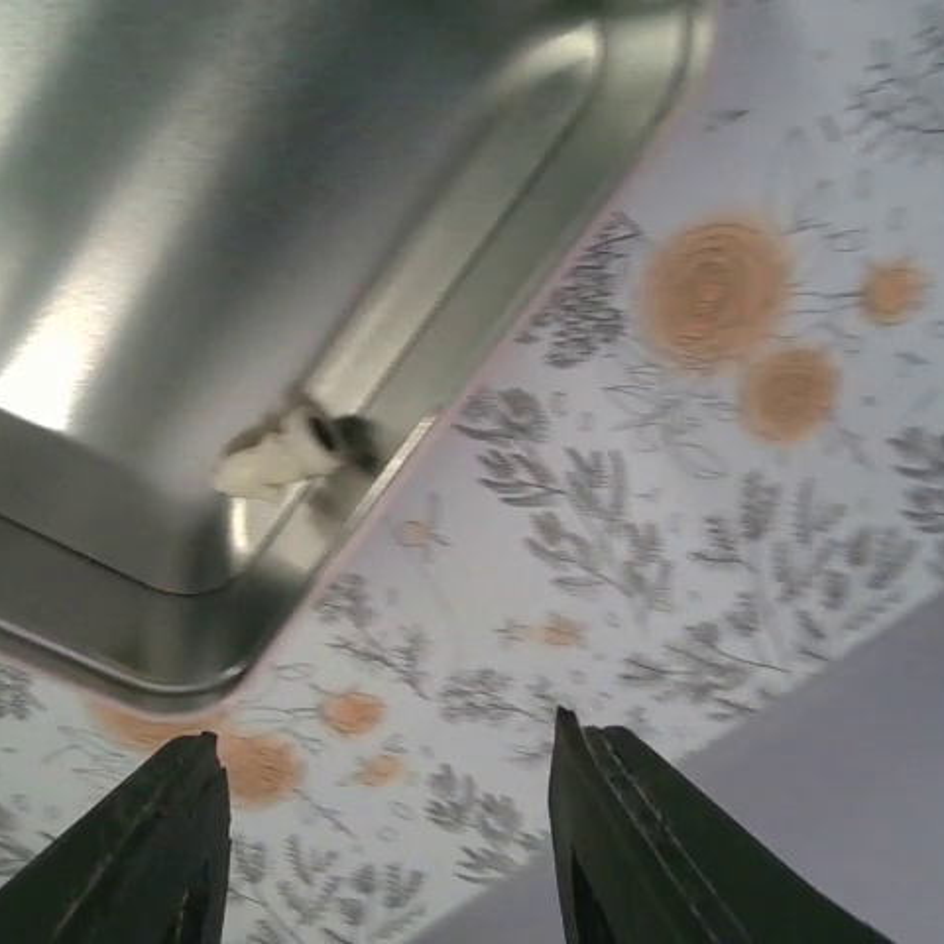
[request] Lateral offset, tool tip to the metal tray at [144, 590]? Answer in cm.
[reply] 7.2 centimeters to the left, approximately.
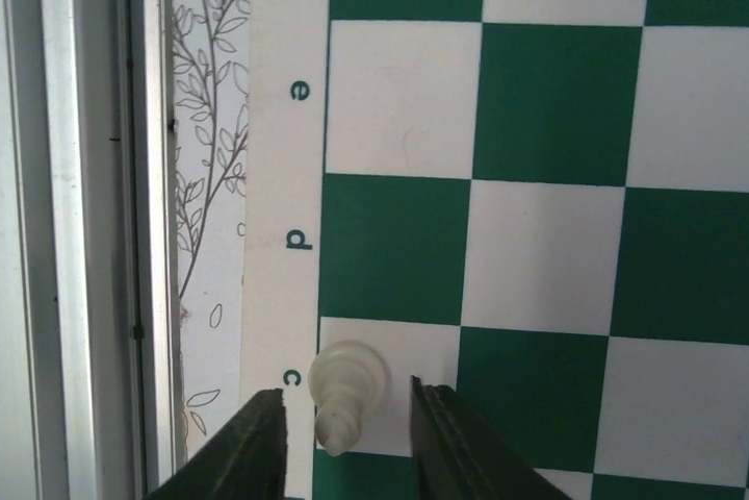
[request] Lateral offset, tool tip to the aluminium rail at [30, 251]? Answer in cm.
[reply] 9.1 centimeters to the left, approximately.
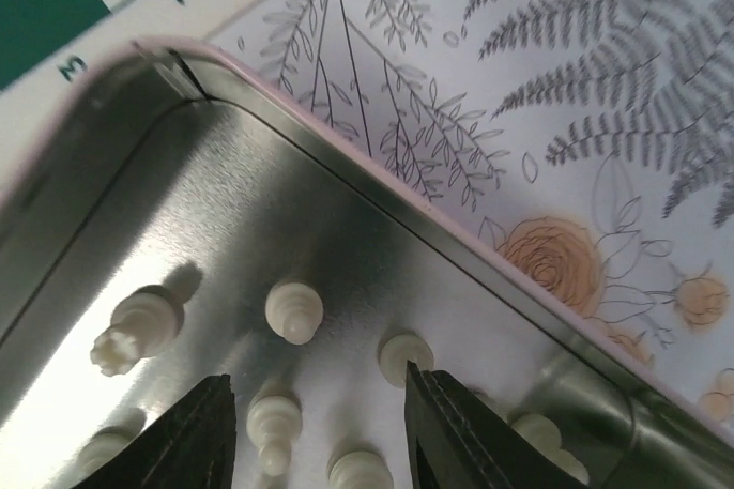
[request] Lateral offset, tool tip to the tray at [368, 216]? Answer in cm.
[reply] 1.1 centimeters to the right, approximately.
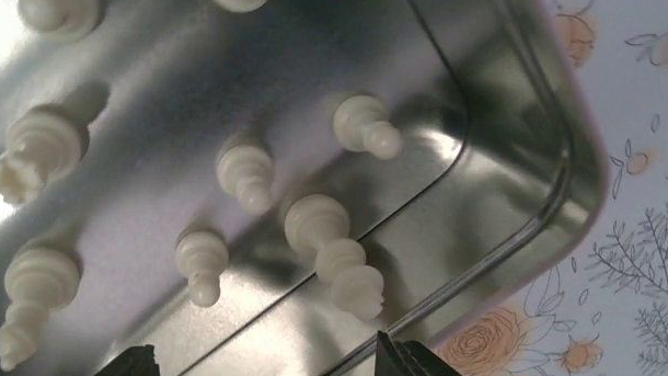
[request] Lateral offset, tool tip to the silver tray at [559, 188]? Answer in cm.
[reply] 6.2 centimeters to the right, approximately.
